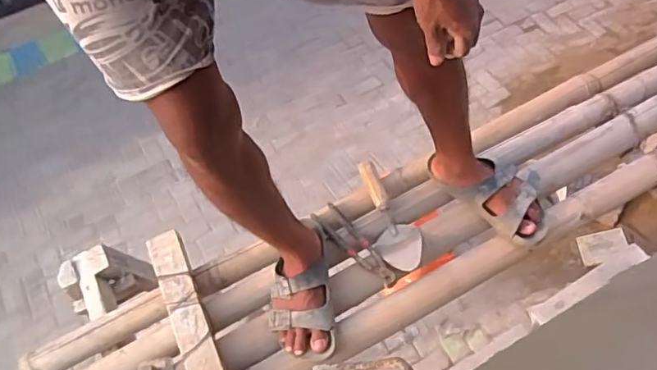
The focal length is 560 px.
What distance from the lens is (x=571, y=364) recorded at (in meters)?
0.404

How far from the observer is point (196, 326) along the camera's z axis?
95.4 cm

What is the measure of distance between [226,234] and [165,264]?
5.800 feet

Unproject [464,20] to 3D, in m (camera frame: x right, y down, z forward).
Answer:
(0.151, -0.180, 0.607)

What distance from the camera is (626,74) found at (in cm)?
113.9

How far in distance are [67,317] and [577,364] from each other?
2.703 metres

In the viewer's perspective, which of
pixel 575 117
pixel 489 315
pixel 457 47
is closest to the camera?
pixel 457 47

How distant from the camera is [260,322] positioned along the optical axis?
966 millimetres

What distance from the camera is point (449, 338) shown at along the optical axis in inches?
90.74

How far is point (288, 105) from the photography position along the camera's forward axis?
114.97 inches

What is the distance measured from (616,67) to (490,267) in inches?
21.41

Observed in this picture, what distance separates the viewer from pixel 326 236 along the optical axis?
41.10 inches

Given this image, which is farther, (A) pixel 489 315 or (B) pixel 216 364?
(A) pixel 489 315

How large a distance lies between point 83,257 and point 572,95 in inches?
42.34

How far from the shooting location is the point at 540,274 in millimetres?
2540

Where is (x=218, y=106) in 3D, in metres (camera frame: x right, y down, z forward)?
(-0.122, -0.089, 0.659)

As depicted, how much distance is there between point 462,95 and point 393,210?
0.934 ft

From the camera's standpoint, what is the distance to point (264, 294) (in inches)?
40.66

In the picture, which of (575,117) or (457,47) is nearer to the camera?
(457,47)

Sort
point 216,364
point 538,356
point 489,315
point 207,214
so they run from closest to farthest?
point 538,356, point 216,364, point 489,315, point 207,214

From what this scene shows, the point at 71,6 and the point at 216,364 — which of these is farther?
the point at 216,364

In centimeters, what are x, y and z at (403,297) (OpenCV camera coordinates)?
(13.6, 20.2, 98.2)

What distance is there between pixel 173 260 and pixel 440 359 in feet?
5.104
